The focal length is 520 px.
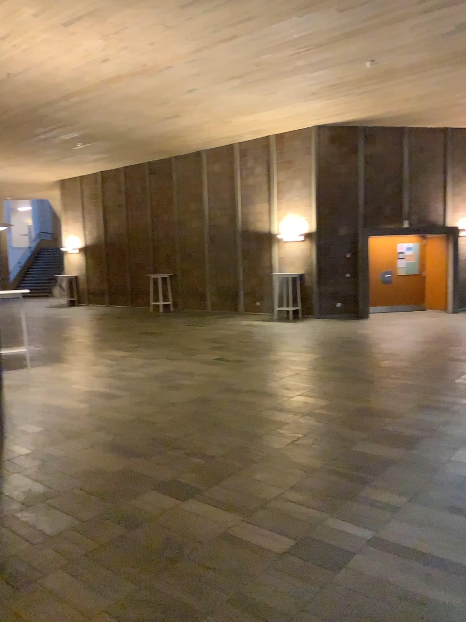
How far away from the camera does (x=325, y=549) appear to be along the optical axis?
275cm

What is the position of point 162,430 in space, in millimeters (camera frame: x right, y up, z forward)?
(-628, -1139, 4676)

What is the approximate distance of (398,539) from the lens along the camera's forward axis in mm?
2836

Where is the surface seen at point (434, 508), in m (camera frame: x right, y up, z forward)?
(1.25, -1.25, 3.18)

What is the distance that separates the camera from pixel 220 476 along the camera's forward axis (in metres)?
3.70

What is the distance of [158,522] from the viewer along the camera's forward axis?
10.1 ft

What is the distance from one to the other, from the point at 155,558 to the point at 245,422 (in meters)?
2.21

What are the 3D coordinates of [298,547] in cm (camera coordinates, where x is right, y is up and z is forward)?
(36, -130, 278)

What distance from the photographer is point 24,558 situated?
2.73 m

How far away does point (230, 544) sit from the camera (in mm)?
2814

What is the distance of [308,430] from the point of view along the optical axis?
463 centimetres

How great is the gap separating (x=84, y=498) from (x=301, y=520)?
1.42m

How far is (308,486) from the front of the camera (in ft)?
11.6

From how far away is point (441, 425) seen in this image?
4.68 meters
